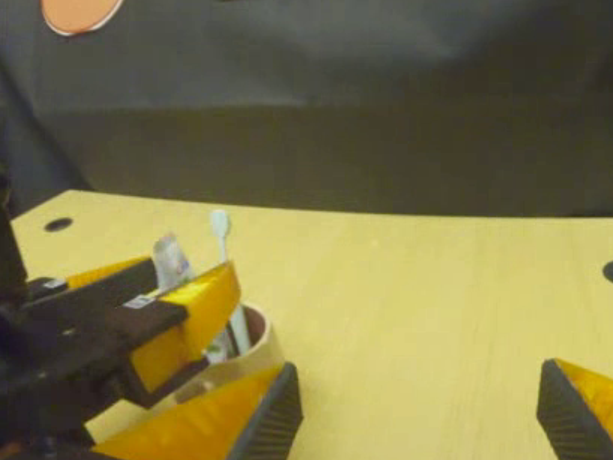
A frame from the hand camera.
Distance of the point at (529, 200) from the lens? 555 mm.
how far away is the point at (123, 176) from the camera in this shot 844 mm.
Tell which is farther away: the point at (282, 57) or the point at (402, 421). The point at (282, 57).
Quick one: depth of the point at (445, 336)? 401 mm.
